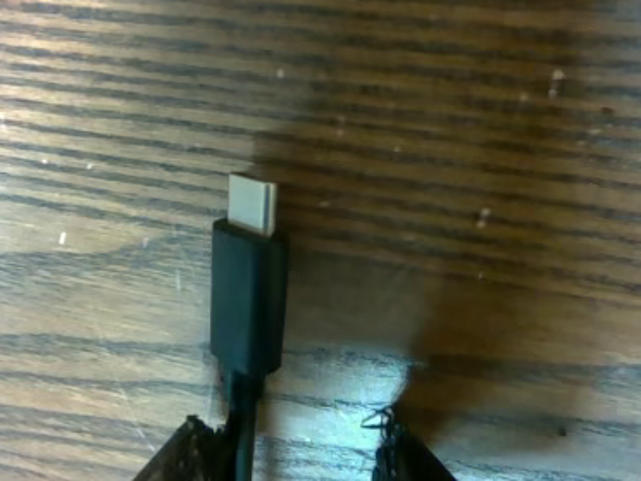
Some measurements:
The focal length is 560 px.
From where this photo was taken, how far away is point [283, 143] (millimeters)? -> Close to 78 mm.
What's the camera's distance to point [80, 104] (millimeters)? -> I'd say 83 mm.
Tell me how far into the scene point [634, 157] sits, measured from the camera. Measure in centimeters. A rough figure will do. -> 7 cm from the camera.
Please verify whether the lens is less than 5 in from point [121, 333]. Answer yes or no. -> yes
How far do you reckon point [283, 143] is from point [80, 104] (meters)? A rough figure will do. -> Roughly 0.03 m in a straight line.
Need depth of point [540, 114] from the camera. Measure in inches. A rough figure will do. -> Roughly 3 in.
